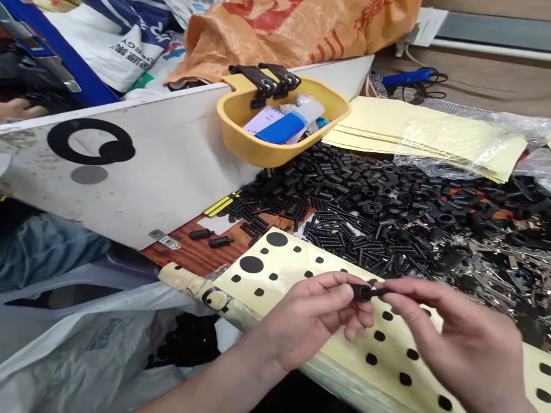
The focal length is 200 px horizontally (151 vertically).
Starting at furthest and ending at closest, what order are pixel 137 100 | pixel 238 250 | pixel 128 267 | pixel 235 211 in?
pixel 128 267
pixel 235 211
pixel 238 250
pixel 137 100

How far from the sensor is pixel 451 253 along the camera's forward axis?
0.30m

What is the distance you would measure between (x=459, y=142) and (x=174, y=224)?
0.65 meters

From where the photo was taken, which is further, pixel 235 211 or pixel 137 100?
pixel 235 211

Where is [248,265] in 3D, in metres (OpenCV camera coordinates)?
(-0.040, 0.120, 0.326)

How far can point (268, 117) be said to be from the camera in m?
0.29

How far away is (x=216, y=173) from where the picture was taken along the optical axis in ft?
1.16

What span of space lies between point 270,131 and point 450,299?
0.27 metres

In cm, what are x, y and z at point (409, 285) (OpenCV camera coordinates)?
(11.4, 9.0, 15.8)

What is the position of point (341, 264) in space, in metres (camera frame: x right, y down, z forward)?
(0.104, 0.120, 0.303)

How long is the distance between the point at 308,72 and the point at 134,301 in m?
1.31

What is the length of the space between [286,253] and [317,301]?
14.0 cm

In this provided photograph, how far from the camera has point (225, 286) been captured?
0.30 m

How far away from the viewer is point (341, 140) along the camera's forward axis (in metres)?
0.51

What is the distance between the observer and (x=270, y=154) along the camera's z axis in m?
0.25

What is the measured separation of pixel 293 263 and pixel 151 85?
2.386 feet

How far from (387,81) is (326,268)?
77.3 cm

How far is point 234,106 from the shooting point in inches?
10.03

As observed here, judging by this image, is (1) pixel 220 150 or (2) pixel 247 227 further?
(2) pixel 247 227

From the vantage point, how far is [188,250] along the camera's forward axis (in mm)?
362

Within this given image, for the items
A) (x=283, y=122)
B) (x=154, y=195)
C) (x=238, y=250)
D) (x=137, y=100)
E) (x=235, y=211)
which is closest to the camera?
(x=137, y=100)

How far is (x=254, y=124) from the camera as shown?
0.904ft

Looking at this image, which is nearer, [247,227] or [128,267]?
[247,227]
